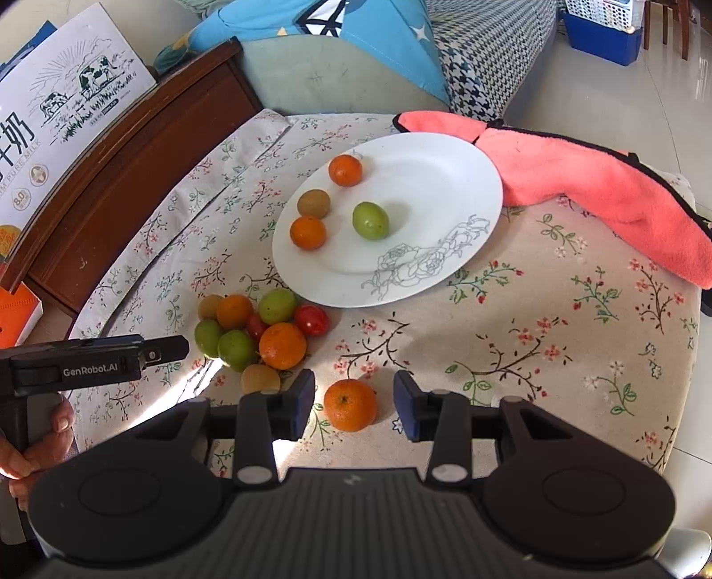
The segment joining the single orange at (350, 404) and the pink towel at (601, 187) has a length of 0.23 meters.
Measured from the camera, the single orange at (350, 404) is 0.18 meters away.
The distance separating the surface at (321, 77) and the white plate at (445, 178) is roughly 0.27 meters.
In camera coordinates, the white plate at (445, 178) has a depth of 0.27 meters.
